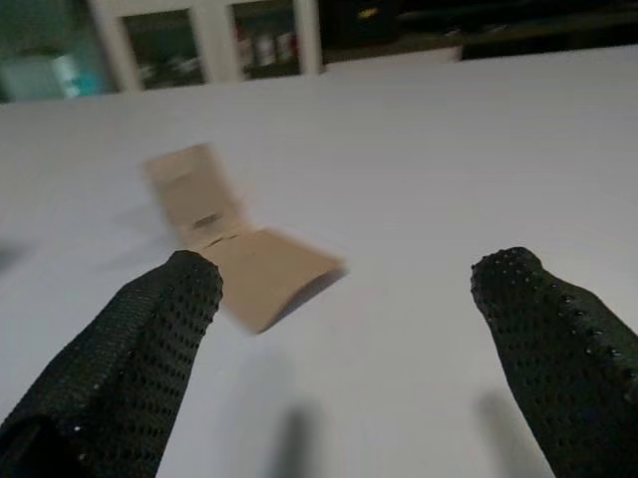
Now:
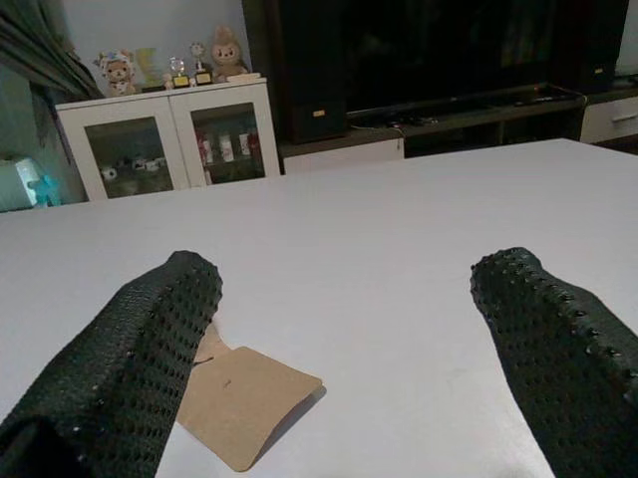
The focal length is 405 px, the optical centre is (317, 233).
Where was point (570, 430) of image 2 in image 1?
on the gripper
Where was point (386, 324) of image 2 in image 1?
[416, 215]
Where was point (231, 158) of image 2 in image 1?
[271, 61]
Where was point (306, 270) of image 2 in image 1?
[338, 162]
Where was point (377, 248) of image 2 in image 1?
[415, 146]
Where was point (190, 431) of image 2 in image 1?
hidden
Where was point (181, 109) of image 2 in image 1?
[220, 1]
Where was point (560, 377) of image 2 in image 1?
on the gripper
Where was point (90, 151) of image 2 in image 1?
[128, 46]
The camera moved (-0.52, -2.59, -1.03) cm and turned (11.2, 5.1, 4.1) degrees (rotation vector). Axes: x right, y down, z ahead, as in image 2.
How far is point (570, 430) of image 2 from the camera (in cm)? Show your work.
Same point in image 1: it moves with the camera, so can't triangulate
Depth by eye ≈ 6.9 cm
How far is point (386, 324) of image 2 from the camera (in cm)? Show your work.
Same point in image 1: (416, 215)
Lens distortion: small
Without the rotation = (416, 215) rotated by (-11.2, -5.1, -4.1) degrees = (380, 289)
Parallax in y = 289 − 324 = -35 px
Pixels from centre = 289 − 233 = 56 px
Depth = (focal length × move down − pixels from centre × move ahead) / parallax = (405 × (-2.59) − 56 × (-1.03)) / (-35) = (-1048.95 − (-57.68)) / (-35) = -991.27 / (-35) = 28.3 cm
